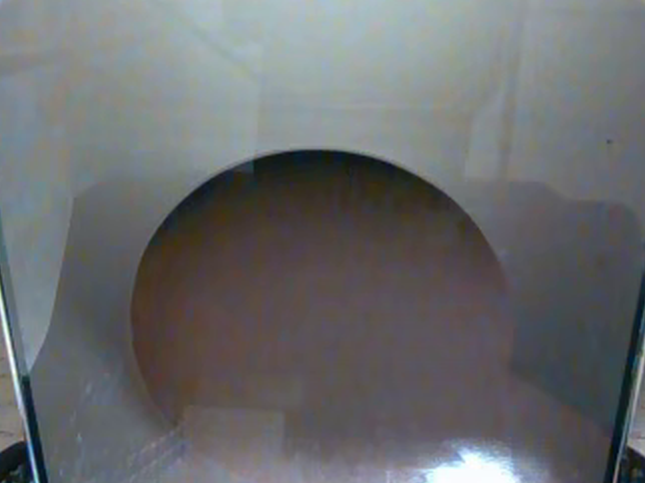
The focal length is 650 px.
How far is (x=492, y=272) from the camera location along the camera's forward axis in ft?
0.250

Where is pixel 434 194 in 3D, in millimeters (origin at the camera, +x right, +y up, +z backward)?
(13, 5, -73)

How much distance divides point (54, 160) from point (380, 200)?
3.6 centimetres

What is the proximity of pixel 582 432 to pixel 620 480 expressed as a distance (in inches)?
0.45

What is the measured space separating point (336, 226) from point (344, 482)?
0.036 metres

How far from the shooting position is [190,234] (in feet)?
0.246

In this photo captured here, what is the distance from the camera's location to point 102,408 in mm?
83

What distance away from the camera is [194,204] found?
0.242ft

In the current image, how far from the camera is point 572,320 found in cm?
7.8

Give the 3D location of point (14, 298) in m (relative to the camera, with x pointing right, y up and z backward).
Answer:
(-0.037, -0.007, -0.078)

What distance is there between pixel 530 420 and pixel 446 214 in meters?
0.031

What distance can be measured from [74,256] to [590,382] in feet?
0.213

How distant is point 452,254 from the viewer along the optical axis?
2.97 inches

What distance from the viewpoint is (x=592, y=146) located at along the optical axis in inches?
2.79

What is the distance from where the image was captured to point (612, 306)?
7.8 centimetres

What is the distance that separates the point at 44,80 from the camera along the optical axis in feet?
0.226

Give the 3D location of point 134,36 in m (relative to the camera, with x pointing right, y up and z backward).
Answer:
(-0.019, 0.021, -0.067)
